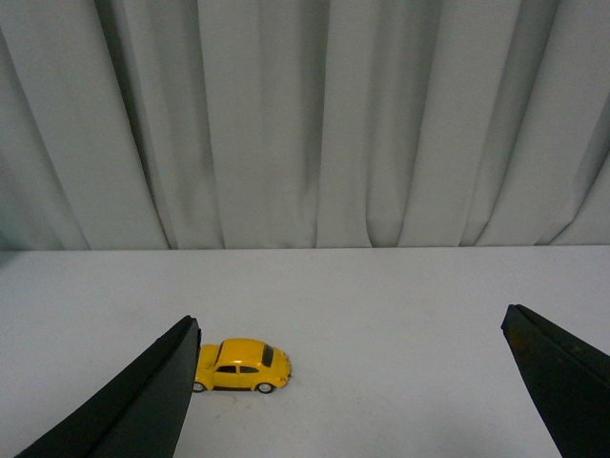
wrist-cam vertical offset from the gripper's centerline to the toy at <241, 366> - down: 22.1 centimeters
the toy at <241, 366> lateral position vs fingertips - left: 6.9 centimeters
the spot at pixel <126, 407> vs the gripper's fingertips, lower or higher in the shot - lower
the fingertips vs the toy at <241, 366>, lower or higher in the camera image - higher
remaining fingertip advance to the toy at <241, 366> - 17.3 centimeters
